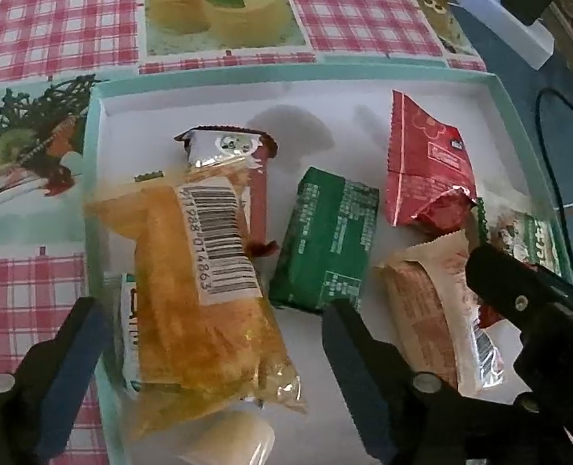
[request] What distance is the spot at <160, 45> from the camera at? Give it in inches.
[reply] 9.4
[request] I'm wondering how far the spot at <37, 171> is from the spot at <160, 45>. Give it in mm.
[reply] 120
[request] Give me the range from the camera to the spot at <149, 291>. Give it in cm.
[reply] 12.6
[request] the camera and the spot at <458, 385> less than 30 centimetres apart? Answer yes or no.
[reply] yes
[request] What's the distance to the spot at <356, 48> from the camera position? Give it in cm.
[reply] 27.5
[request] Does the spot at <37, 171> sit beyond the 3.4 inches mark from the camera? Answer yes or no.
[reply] yes
